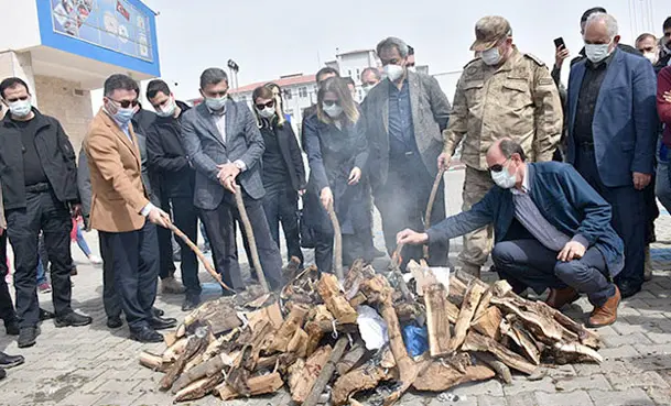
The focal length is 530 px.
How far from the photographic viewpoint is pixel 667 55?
5125 mm

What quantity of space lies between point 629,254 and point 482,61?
2115 mm

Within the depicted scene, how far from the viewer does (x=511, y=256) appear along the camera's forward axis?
4.09m

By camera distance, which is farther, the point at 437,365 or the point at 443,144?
the point at 443,144

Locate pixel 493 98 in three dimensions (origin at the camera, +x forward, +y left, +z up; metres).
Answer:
(4.59, -1.36, 0.91)

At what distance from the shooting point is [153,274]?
15.8 feet

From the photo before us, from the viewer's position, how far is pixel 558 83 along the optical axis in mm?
5480

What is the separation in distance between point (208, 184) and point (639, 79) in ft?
12.4

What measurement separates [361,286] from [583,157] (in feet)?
8.12

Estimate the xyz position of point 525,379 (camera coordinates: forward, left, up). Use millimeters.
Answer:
(3201, -1144, -1064)

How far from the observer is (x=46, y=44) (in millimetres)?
11586

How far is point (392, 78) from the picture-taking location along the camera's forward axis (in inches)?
206

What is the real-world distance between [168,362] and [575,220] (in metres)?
3.12

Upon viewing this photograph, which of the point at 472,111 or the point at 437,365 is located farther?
the point at 472,111

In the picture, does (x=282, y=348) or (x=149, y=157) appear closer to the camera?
(x=282, y=348)

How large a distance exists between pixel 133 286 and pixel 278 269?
1376 mm

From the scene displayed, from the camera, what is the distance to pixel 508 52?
455 centimetres

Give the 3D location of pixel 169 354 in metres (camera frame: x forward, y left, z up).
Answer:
(3.83, 1.20, -1.10)

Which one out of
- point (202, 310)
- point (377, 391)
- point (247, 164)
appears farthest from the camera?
point (247, 164)

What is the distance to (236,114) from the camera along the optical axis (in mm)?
5059

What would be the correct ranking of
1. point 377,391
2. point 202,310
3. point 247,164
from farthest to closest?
1. point 247,164
2. point 202,310
3. point 377,391

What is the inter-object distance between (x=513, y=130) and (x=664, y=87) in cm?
115

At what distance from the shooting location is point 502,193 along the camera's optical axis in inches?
161
